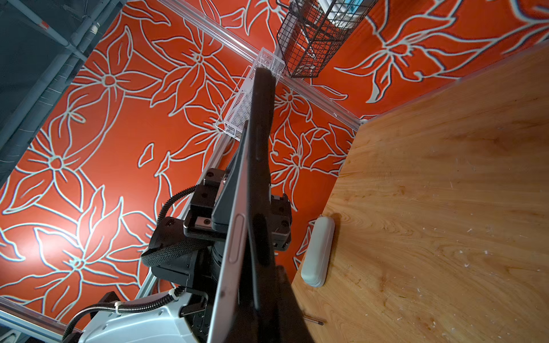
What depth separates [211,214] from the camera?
201mm

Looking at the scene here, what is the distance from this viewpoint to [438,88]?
464 millimetres

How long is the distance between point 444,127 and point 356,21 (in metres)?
0.28

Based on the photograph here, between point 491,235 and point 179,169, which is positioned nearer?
point 491,235

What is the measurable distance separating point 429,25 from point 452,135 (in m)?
0.21

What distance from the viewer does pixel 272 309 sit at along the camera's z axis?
6.7cm

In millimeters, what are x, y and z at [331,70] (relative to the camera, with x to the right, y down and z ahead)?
(204, -292, 621)

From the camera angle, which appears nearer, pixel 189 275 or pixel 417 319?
pixel 189 275

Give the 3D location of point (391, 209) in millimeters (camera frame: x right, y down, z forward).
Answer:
(268, 85, 419)

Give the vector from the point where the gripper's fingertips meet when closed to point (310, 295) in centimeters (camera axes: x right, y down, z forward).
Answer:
(11.6, 28.4, 44.0)

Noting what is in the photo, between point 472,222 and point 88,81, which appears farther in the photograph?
point 88,81

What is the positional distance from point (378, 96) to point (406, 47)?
17.6 cm

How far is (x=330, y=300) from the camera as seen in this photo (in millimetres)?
458

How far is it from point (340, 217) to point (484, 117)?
1.197ft

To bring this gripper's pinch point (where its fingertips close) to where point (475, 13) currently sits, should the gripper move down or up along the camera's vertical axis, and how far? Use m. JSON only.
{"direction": "up", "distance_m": 0.303}

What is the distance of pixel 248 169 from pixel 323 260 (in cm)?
50.8

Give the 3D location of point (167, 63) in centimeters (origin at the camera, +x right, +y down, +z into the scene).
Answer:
(-36.2, -34.6, 68.3)

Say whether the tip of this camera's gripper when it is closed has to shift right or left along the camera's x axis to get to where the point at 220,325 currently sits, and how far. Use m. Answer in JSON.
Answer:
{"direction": "left", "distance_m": 0.017}

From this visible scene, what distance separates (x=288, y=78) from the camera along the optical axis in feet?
2.41

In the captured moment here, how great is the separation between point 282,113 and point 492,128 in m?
0.56

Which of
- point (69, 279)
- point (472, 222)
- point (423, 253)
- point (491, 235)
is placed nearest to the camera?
point (491, 235)

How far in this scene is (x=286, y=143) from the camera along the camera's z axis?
2.451ft

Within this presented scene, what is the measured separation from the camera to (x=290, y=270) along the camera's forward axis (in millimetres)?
720

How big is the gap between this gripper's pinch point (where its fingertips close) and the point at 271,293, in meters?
0.03

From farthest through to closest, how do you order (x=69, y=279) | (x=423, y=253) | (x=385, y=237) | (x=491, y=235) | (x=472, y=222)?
(x=69, y=279)
(x=385, y=237)
(x=423, y=253)
(x=472, y=222)
(x=491, y=235)

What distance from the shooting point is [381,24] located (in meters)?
0.43

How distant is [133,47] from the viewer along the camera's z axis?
66.5cm
